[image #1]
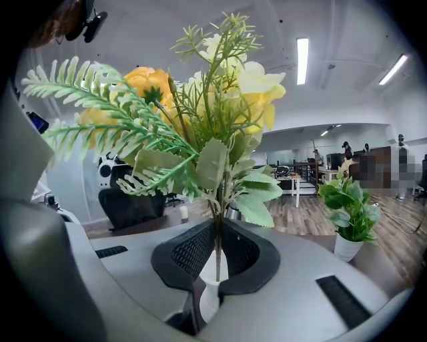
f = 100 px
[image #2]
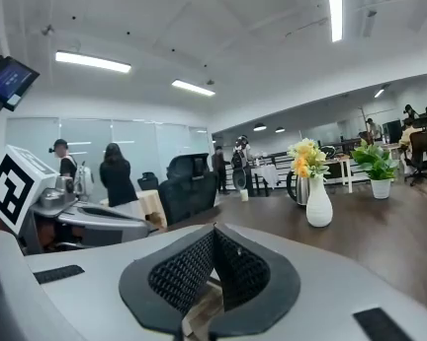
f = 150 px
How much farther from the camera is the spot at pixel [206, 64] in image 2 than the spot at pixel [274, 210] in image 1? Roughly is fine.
4 feet
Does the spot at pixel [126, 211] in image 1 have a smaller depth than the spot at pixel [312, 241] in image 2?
no
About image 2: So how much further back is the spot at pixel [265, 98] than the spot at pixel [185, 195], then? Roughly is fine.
about 9 feet
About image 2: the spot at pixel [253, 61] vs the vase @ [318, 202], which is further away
the spot at pixel [253, 61]
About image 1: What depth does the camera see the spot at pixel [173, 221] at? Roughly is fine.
about 2 feet
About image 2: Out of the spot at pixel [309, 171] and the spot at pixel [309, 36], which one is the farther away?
the spot at pixel [309, 36]
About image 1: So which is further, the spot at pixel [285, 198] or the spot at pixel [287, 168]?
the spot at pixel [285, 198]
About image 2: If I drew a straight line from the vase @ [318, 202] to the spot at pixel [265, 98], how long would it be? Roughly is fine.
about 13 feet
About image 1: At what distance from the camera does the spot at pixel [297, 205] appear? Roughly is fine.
about 6 feet
